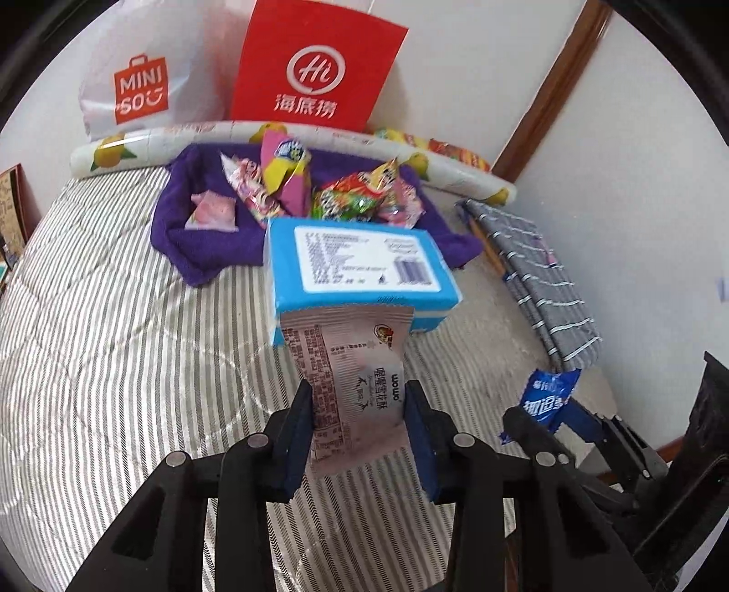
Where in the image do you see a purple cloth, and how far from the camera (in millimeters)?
(201, 246), 202 millimeters

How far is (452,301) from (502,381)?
121 mm

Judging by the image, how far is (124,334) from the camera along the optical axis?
0.167 meters

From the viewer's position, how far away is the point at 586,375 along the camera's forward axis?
1.140 ft

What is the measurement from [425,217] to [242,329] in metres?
0.281

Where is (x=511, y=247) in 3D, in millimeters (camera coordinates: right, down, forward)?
(235, -106, 378)

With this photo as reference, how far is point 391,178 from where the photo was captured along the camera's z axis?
0.347 meters

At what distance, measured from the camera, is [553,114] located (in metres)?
0.458

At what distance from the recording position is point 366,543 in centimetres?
14.7

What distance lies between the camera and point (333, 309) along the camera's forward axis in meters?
0.106

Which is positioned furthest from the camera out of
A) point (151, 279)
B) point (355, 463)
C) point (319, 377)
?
point (151, 279)

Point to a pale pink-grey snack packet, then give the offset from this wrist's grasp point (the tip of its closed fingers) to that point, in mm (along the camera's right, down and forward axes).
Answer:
(351, 364), offset (-3, -17, -28)

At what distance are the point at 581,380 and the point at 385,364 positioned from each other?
417 millimetres

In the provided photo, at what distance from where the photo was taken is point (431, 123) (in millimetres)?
520

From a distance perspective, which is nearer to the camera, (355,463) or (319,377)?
(319,377)

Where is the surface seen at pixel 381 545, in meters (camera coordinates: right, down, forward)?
(0.015, 0.162, 0.148)

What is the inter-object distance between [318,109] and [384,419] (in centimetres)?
43.9

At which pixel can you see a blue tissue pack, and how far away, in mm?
(356, 269), 203 mm

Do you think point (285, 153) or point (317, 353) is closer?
point (317, 353)

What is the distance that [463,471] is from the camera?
6.5cm
